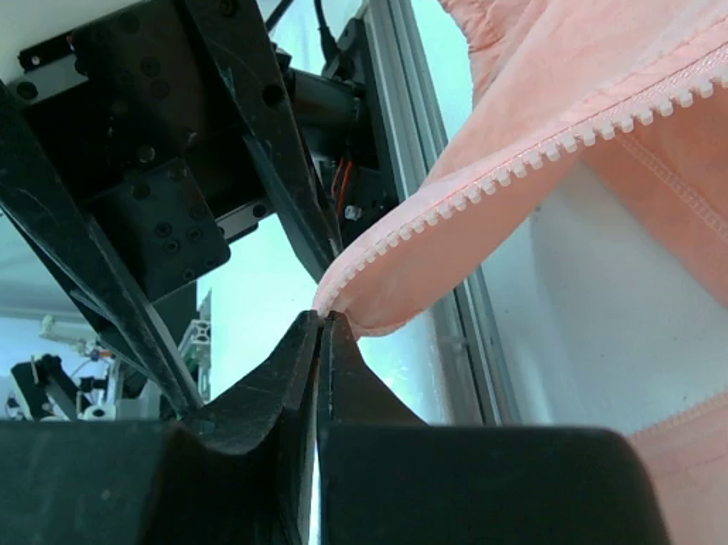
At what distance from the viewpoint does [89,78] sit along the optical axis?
0.169 m

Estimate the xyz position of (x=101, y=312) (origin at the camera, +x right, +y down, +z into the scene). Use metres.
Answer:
(-0.086, 0.013, 0.177)

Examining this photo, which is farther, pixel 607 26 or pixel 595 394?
pixel 595 394

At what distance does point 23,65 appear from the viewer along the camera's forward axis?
0.161 m

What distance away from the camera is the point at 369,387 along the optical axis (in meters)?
0.093

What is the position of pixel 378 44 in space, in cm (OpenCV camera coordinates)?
(1.1, -17.3, 41.4)

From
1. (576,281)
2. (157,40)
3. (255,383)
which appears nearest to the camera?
(255,383)

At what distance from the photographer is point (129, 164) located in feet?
0.592

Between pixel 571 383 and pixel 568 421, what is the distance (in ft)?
0.050

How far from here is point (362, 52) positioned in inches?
17.16

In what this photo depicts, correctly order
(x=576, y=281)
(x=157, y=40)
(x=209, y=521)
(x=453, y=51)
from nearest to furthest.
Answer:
(x=209, y=521)
(x=157, y=40)
(x=576, y=281)
(x=453, y=51)

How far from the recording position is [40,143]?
16.2cm

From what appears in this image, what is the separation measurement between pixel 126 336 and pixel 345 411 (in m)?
0.111

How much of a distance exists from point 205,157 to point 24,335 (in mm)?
3026

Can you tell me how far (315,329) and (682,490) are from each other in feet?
0.433

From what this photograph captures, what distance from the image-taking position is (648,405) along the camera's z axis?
20.0cm

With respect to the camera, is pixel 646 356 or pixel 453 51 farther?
pixel 453 51

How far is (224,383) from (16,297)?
2454 millimetres

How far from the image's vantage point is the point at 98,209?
0.175 meters

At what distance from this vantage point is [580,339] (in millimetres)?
231

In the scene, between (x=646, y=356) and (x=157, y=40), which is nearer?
(x=157, y=40)

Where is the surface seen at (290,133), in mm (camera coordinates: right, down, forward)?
(-25, -47, 184)

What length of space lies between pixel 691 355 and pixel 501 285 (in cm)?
10.0
